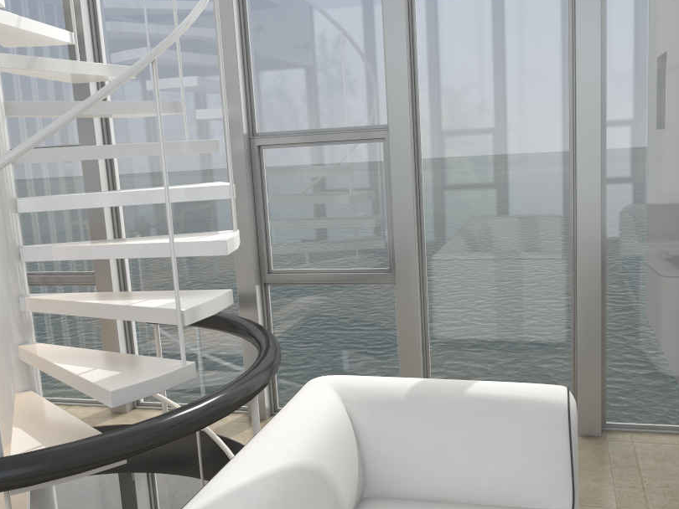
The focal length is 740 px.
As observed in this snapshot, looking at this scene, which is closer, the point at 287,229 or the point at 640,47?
the point at 640,47

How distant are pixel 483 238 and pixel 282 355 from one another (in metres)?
1.34

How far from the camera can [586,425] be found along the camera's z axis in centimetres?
376

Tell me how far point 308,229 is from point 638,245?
1.72 meters

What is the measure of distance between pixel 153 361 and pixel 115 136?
2066mm

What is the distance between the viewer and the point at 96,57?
4294mm

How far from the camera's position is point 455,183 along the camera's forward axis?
3864 millimetres

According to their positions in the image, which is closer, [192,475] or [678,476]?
[678,476]

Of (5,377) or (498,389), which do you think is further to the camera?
(5,377)

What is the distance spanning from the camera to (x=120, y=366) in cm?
269

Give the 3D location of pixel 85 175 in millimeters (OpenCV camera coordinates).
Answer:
(-1476, -459, 4338)

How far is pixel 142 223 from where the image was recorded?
4.42 meters

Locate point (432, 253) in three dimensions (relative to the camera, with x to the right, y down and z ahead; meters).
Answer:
(0.49, -0.01, 3.96)

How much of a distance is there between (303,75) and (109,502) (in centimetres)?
306

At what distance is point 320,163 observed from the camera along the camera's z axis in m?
4.05

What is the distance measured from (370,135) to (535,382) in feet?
5.15

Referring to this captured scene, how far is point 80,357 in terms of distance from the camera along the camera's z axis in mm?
2848

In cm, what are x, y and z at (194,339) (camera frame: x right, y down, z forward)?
(-86, 51, 444)

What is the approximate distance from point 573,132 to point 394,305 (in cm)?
129

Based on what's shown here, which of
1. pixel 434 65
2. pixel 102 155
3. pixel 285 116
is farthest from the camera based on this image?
pixel 285 116

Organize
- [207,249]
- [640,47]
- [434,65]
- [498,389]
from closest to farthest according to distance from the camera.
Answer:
[498,389] → [207,249] → [640,47] → [434,65]

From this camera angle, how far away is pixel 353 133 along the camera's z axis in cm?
394

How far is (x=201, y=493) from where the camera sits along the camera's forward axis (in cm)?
185
